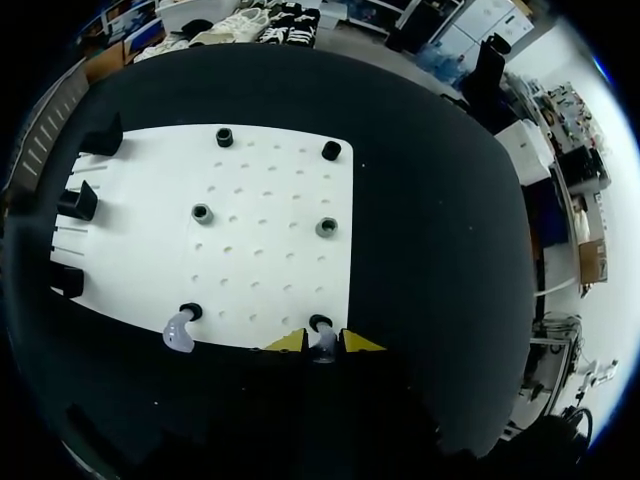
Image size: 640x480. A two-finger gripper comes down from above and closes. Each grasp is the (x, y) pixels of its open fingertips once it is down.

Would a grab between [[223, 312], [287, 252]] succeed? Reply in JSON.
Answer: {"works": false, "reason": "misses"}

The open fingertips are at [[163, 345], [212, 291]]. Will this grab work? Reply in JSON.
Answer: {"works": true}

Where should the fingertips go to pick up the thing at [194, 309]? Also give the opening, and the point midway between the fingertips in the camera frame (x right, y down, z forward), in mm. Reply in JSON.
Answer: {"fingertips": [[164, 324], [217, 320]], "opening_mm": 37, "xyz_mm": [-79, 42, 101]}

